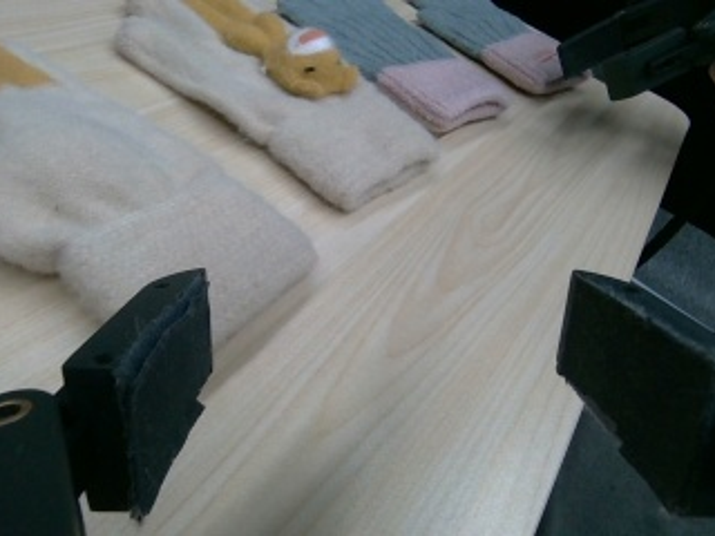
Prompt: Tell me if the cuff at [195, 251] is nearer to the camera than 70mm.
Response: No

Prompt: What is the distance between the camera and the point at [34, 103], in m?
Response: 0.187m

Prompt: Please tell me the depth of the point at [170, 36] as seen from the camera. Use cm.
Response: 25.9cm

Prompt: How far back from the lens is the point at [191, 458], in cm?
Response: 13.5cm

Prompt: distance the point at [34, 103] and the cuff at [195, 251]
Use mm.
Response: 99mm

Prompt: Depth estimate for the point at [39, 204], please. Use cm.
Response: 15.3cm

